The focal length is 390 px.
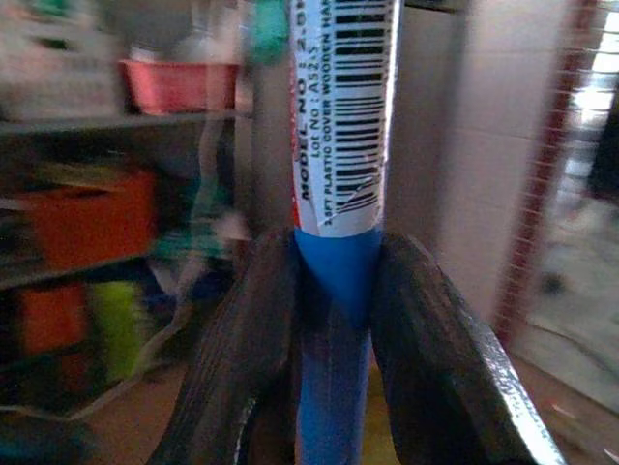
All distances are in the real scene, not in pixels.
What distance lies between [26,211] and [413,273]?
1.004 metres

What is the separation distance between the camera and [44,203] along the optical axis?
0.860 m

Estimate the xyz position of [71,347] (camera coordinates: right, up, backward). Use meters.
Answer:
(-0.600, -0.303, -0.980)

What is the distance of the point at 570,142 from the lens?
105.7 centimetres

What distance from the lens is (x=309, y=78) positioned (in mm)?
65

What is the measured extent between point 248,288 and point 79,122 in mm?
966

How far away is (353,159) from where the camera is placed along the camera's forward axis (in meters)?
0.068

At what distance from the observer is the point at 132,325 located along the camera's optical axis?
1057mm

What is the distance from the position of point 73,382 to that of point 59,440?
13.8 centimetres

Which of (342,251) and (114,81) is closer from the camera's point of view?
(342,251)

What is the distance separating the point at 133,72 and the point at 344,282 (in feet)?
3.291

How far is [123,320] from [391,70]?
3.712ft

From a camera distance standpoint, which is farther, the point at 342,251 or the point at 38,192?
the point at 38,192

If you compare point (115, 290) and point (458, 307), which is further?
point (115, 290)

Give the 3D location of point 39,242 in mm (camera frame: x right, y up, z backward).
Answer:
(-605, -36, -873)

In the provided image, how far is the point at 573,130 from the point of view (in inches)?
41.07

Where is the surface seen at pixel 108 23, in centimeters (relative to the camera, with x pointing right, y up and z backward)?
(-48.8, 49.3, -94.9)

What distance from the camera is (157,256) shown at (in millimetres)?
1045

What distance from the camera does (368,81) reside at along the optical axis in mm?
64

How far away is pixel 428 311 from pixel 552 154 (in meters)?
1.241

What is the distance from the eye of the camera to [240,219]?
1113 mm
